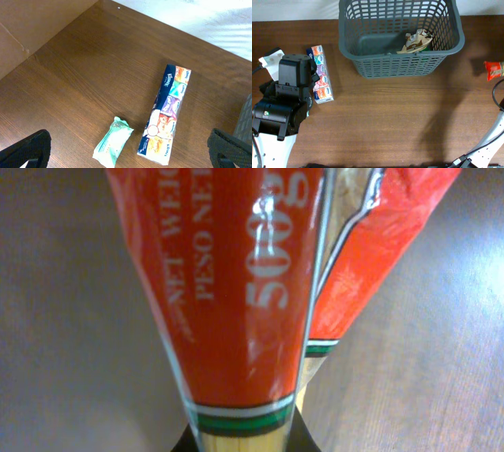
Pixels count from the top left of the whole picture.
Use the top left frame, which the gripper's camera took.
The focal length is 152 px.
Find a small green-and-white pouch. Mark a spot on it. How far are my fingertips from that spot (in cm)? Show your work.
Where the fingertips would meet: at (133, 138), depth ≈ 9.5 cm
Small green-and-white pouch: at (112, 143), depth ≈ 37.0 cm
Forward = object depth - fingertip depth = 37.0 - 9.5 = 27.5 cm
Right of the fingertips ≈ -5.4 cm
Down from the fingertips ≈ 11.0 cm
Distance = √(forward² + right² + down²) = √(27.5² + (-5.4)² + 11.0²) = 30.1 cm
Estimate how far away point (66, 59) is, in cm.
54.5
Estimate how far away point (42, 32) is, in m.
0.55
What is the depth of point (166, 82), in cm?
42.7
